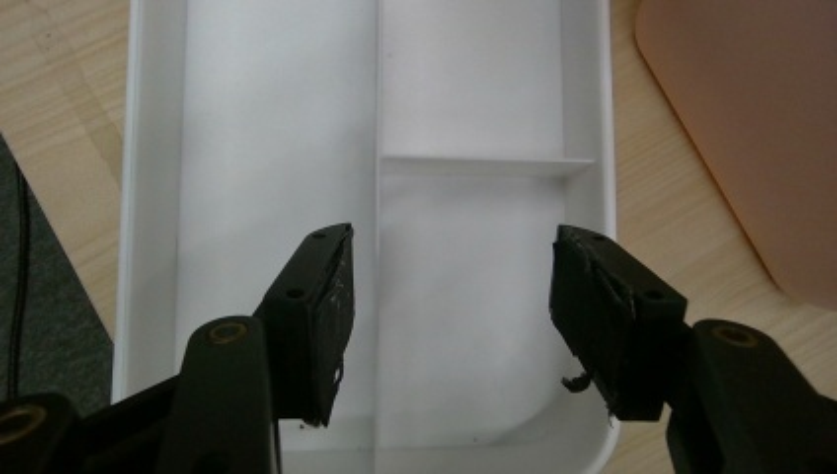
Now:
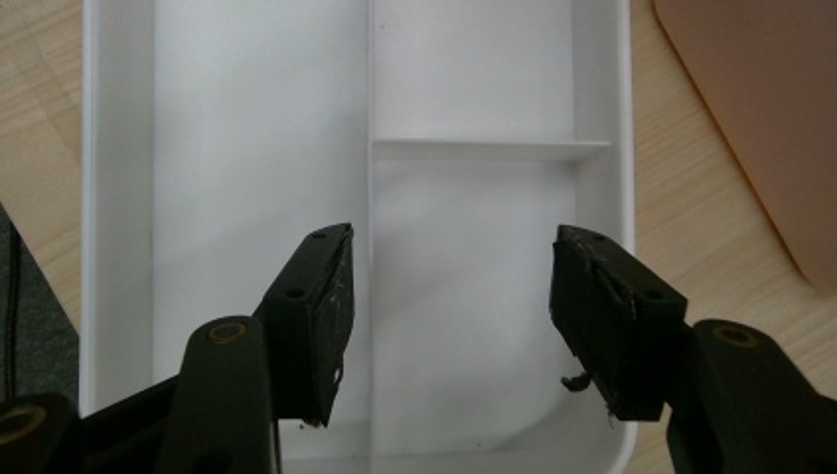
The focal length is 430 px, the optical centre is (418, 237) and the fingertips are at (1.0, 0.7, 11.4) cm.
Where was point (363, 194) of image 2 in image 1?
[371, 202]
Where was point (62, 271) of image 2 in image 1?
[94, 273]
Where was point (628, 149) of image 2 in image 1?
[610, 165]
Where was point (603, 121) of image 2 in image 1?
[588, 141]
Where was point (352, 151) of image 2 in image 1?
[361, 164]
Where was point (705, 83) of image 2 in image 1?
[682, 108]
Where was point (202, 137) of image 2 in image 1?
[225, 149]
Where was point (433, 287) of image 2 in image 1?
[434, 289]
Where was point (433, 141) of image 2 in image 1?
[435, 157]
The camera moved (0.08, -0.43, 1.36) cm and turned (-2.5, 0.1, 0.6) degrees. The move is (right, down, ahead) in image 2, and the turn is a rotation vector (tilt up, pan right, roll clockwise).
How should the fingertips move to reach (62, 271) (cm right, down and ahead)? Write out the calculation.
In image 1: (94, 273)
Lens distortion: small
With the camera's turn undone = (94, 273) rotated by (2.5, -0.1, -0.6) degrees = (94, 258)
Disparity in x = 94 - 62 = 32 px
Pixels from centre = 94 - 418 = -324 px
Depth = (focal length × move right - pixels from centre × move ahead) / disparity = (430 × 0.08 - (-324) × 1.36) / 32 = (34.4 - (-440.64)) / 32 = 475.04 / 32 = 14.8 cm
Right of the camera = (x - centre x) × depth / focal length = (62 - 418) × 14.8 / 430 = -12.3 cm
Down from the camera = (y - centre y) × depth / focal length = (271 - 237) × 14.8 / 430 = 1.2 cm
Offset = (right, down, depth) - fingertips = (-12.3, 1.2, 14.8) - (1.0, 0.7, 11.4) = (-13.3, 0.5, 3.4) cm
If I closed now, would that point be between the fingertips? no
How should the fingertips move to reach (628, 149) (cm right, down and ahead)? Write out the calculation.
In image 1: (610, 165)
Lens distortion: small
With the camera's turn undone = (610, 165) rotated by (2.5, -0.1, -0.6) degrees = (610, 144)
Disparity in x = 610 - 628 = -18 px
Pixels from centre = 610 - 418 = 192 px
Depth = (focal length × move right - pixels from centre × move ahead) / disparity = (430 × 0.08 - 192 × 1.36) / (-18) = (34.4 - 261.12) / (-18) = -226.72 / (-18) = 12.6 cm
Right of the camera = (x - centre x) × depth / focal length = (628 - 418) × 12.6 / 430 = 6.2 cm
Down from the camera = (y - centre y) × depth / focal length = (149 - 237) × 12.6 / 430 = -2.6 cm
Offset = (right, down, depth) - fingertips = (6.2, -2.6, 12.6) - (1.0, 0.7, 11.4) = (5.2, -3.3, 1.2) cm
If I closed now, would that point be between the fingertips? no
